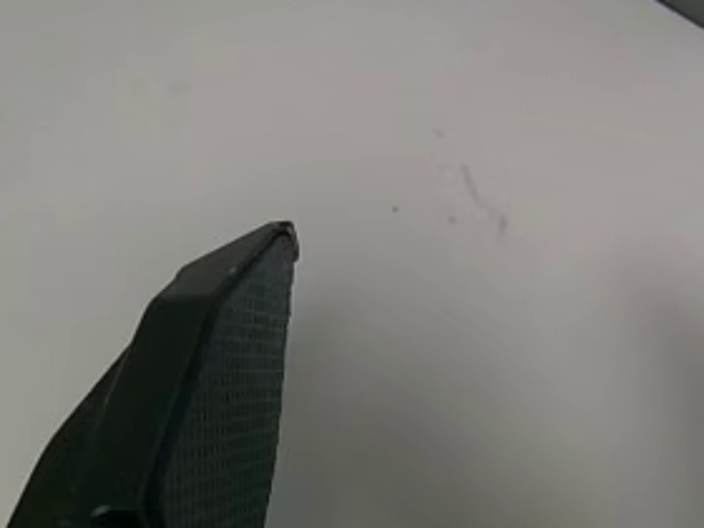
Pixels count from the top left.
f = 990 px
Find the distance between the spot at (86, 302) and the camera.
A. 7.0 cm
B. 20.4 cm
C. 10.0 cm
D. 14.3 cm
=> B. 20.4 cm
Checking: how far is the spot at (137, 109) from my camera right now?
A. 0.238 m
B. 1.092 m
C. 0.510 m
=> A. 0.238 m
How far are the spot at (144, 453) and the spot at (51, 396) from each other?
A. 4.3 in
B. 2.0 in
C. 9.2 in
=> A. 4.3 in
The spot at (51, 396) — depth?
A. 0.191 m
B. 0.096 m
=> A. 0.191 m
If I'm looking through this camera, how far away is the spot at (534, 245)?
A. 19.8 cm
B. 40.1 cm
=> A. 19.8 cm
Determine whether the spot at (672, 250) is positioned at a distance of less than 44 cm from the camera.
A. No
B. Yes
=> B. Yes
